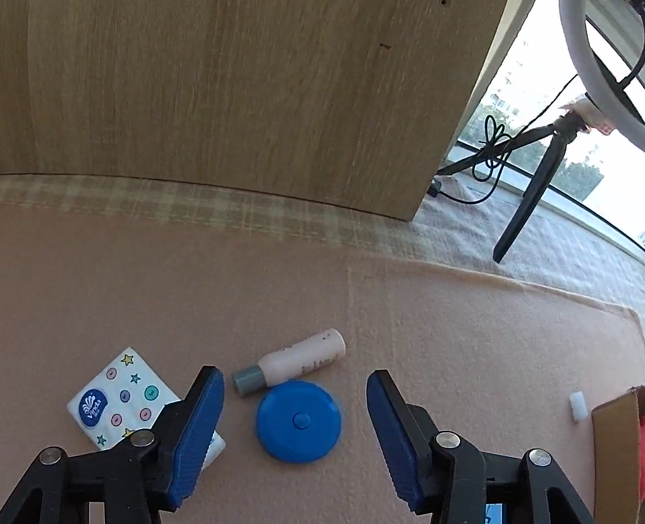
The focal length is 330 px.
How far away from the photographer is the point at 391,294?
9.93 inches

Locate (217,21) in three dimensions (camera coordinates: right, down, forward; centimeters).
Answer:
(-6.6, -16.5, 17.2)

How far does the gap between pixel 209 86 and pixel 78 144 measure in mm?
127

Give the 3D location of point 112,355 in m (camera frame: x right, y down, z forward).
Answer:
(-0.126, 0.055, 0.163)

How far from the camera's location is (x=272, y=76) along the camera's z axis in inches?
8.15

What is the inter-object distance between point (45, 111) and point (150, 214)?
0.141 metres

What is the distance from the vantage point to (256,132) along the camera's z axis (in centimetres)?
23.6

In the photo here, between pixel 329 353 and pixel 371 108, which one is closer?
pixel 329 353

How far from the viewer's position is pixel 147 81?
0.629 feet

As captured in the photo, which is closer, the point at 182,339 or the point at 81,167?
the point at 182,339

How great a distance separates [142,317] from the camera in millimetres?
184

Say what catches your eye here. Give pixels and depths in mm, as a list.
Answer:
- worktop [481,351]: 246 mm
- bottle [294,361]: 183 mm

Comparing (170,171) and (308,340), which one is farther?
(170,171)

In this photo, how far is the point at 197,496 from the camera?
0.133m

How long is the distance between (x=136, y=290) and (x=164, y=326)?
0.114 ft

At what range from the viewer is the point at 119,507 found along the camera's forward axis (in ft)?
0.136

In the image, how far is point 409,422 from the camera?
80mm

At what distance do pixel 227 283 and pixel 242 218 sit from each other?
62 millimetres
